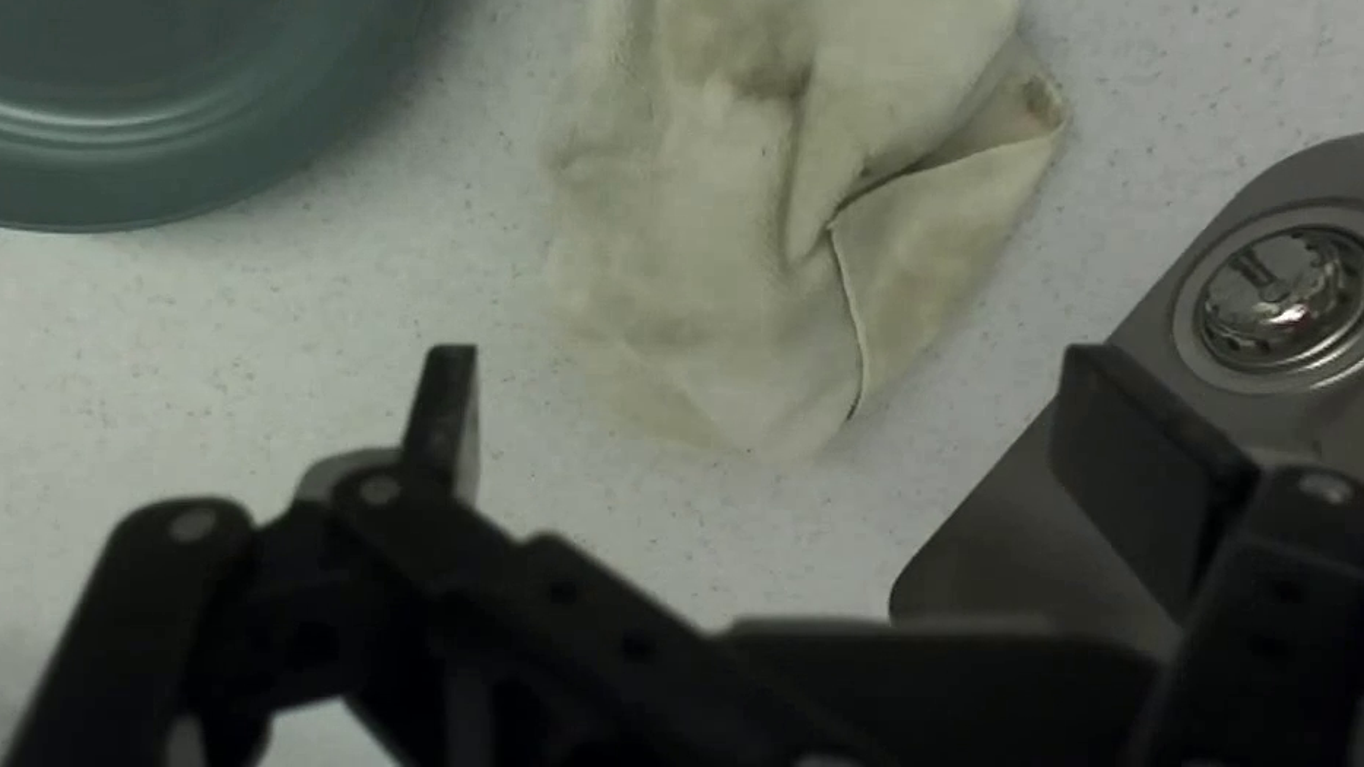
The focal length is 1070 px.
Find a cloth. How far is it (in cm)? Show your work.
Pixel: (755, 110)
Edge pixels: (584, 37), (1055, 156)
Span in pixels = sqrt((1055 - 584)**2 + (156 - 37)**2) = 486 px
Physical span ~ 14.5 cm
Distance = focal length * physical span / span in pixels = 1070 * 14.5 / 486 = 31.9 cm
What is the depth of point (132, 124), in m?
0.34
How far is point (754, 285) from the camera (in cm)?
31.3
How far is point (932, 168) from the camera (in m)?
0.32
